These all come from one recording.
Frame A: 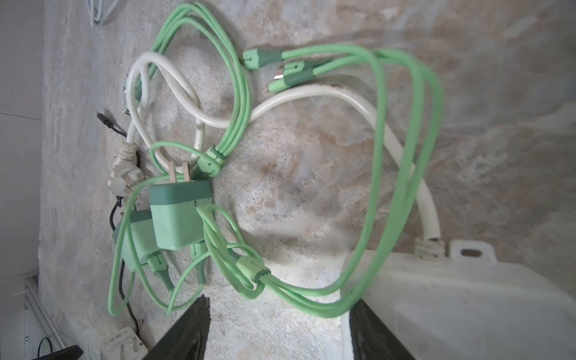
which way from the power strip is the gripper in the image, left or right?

right

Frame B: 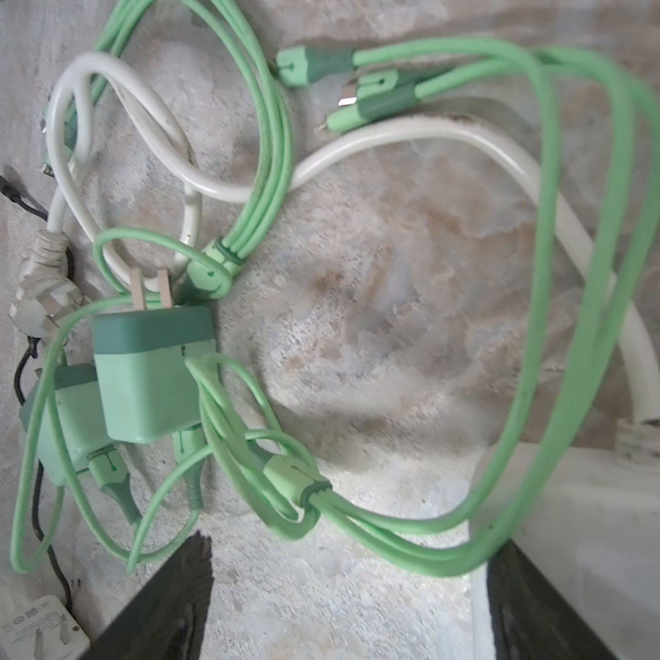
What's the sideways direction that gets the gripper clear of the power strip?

right

